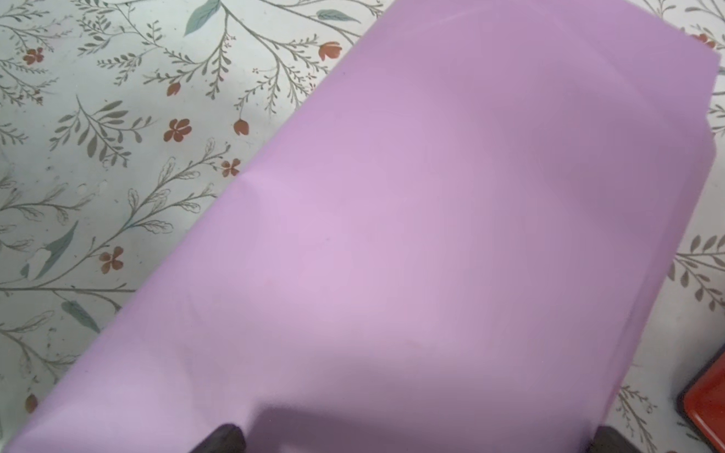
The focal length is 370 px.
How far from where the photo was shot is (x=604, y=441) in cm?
8.0

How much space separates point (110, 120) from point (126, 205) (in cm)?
6.1

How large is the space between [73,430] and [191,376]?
3.3cm

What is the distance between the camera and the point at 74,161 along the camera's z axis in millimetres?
252

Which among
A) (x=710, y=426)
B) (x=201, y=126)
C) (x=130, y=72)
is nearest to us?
(x=710, y=426)

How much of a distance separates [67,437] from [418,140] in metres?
0.127

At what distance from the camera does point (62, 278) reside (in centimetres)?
22.2

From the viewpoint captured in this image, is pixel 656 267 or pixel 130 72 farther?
pixel 130 72

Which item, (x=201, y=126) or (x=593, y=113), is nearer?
(x=593, y=113)

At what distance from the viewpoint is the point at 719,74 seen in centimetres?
20.0

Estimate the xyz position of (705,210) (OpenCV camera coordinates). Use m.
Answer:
(0.185, -0.008, 0.173)

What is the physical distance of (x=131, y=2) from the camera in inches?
11.84

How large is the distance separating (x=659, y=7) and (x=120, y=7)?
1.244 feet

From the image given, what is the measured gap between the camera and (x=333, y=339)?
0.356ft

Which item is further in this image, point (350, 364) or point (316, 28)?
point (316, 28)

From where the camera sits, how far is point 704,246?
166mm

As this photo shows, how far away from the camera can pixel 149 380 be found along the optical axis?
4.55 inches

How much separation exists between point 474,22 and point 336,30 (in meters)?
0.152

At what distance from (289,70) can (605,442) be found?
9.77 inches

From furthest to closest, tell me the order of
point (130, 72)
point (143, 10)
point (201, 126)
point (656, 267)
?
point (143, 10)
point (130, 72)
point (201, 126)
point (656, 267)

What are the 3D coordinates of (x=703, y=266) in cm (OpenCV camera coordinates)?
(17.4, 1.9, 16.3)

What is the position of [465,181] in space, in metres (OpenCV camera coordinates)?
(0.032, -0.013, 0.108)

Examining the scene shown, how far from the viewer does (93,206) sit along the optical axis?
237 mm
